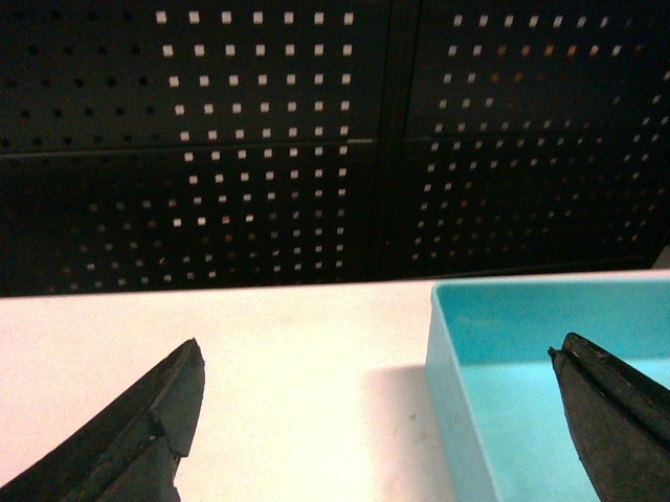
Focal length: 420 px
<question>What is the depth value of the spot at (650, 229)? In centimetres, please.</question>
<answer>87.7 cm</answer>
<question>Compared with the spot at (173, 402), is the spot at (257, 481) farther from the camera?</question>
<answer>yes</answer>
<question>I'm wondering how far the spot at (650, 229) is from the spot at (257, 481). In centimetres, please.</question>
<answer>93.4 cm</answer>
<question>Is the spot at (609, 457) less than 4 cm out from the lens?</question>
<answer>no</answer>
